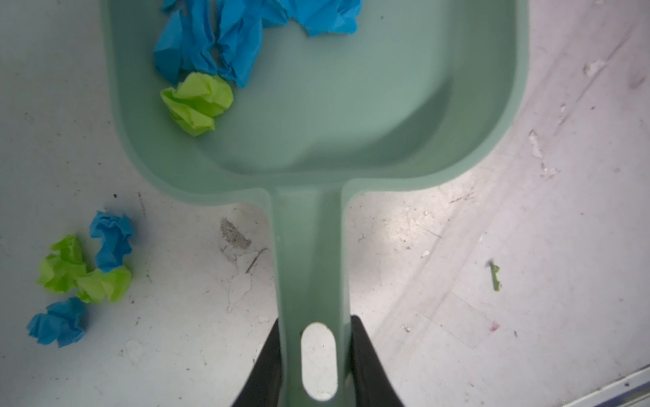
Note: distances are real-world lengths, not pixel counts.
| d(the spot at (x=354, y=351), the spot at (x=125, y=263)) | 5.4 inches |
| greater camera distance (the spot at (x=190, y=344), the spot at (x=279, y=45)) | the spot at (x=190, y=344) |
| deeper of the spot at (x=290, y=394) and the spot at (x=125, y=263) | the spot at (x=125, y=263) |
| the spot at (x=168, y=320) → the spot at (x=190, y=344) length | 0.8 inches |
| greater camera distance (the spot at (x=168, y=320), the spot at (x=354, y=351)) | the spot at (x=168, y=320) |
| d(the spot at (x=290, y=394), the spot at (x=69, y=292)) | 6.4 inches |
